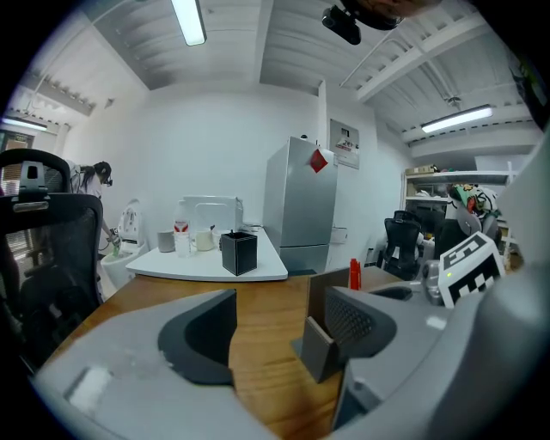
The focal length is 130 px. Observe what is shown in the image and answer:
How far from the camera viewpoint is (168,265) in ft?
1.160

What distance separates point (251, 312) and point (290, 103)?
201.0 centimetres

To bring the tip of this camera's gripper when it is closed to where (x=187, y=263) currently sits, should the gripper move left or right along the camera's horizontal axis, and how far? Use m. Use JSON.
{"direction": "left", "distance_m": 0.326}

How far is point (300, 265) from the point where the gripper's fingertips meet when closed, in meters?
0.967

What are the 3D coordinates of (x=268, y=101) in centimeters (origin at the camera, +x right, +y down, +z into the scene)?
(-11.3, -147.7, 124.2)

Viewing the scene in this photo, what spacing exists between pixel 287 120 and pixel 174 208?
5.449ft

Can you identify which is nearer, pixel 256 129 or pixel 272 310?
pixel 272 310

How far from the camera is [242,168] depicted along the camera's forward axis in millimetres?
1311

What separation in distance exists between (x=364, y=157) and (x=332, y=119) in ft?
2.084

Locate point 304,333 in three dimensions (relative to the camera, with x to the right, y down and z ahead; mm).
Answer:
(40, 165, 154)

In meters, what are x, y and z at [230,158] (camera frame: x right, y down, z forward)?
(-0.508, -0.691, 1.271)

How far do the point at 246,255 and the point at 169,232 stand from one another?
36.3cm

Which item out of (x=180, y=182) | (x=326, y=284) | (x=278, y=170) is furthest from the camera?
(x=180, y=182)

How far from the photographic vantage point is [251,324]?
0.218 meters

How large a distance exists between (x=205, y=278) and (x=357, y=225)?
1.711 metres

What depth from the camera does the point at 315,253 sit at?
1058 mm

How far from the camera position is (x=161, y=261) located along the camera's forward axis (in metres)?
0.371

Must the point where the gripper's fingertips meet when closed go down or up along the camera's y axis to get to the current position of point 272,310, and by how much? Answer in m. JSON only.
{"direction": "down", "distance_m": 0.150}

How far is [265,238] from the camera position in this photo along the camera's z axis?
2.783 ft

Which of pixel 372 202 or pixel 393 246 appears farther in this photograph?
pixel 372 202

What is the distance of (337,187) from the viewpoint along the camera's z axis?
53.95 inches

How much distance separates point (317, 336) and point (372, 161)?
2.044 metres

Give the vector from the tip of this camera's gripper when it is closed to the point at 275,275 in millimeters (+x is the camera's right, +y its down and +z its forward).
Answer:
(-15, 117, 287)

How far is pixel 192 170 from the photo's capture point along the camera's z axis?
120.4 centimetres

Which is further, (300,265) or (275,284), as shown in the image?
(300,265)

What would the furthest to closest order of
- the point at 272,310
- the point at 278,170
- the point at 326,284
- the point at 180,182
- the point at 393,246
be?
the point at 393,246 > the point at 180,182 > the point at 278,170 > the point at 272,310 > the point at 326,284

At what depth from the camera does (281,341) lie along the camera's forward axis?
182mm
